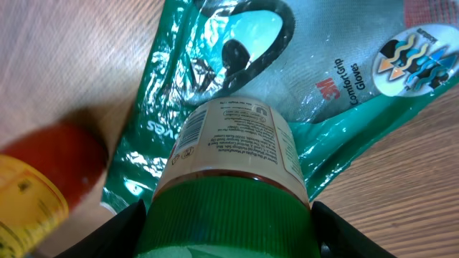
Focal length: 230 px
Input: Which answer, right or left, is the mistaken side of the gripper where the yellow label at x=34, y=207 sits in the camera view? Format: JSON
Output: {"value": "right"}
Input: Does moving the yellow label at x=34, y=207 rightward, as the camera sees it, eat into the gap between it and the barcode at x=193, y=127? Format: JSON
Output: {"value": "yes"}
